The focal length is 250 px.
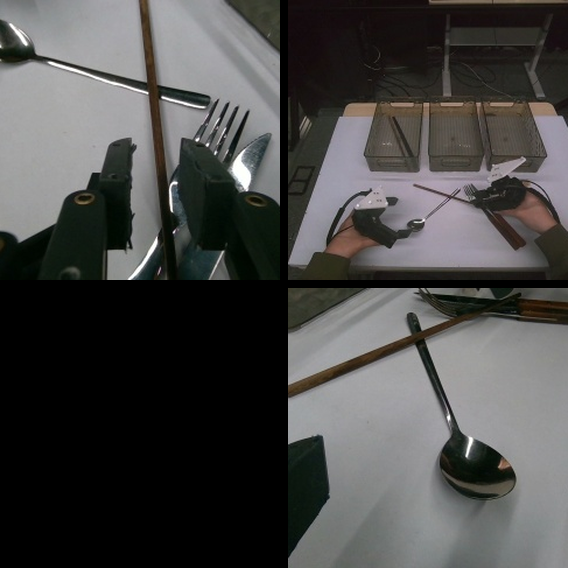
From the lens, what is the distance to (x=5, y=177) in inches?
5.74

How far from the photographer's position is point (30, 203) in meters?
0.138

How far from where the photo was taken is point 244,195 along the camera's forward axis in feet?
0.233

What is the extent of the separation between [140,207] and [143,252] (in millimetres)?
22

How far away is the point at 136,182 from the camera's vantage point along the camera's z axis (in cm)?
13.7

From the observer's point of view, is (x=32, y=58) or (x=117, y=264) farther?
(x=32, y=58)

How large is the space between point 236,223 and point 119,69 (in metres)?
0.135

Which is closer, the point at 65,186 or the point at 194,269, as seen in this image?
the point at 194,269

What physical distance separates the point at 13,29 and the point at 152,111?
0.126 metres

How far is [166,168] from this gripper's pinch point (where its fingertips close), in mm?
29

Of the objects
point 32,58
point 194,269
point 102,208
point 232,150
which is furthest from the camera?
point 32,58

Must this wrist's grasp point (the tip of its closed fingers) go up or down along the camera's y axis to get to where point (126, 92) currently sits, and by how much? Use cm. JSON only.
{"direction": "up", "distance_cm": 3.9}

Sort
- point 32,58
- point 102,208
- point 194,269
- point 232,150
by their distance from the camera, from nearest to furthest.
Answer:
point 102,208
point 194,269
point 232,150
point 32,58

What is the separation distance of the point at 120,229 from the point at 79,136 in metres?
0.092

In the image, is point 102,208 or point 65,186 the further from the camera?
point 65,186

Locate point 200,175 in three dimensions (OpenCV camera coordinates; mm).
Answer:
(18, 11, 78)

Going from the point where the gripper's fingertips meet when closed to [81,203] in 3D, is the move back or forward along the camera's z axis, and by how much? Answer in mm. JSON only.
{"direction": "back", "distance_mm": 46}

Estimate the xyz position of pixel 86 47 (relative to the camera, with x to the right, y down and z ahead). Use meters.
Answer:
(-0.040, -0.069, 0.187)

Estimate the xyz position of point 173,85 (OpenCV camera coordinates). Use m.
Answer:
(0.021, -0.035, 0.164)

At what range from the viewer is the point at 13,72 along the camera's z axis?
0.183m

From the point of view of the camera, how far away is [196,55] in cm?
17.4

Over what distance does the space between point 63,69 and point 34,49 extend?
34 mm

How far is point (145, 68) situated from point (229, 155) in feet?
0.265

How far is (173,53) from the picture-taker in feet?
0.579

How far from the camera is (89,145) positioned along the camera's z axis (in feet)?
0.494

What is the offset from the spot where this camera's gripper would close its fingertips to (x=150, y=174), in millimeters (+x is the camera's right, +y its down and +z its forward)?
(1, 10, 26)

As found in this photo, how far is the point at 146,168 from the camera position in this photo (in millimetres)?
141
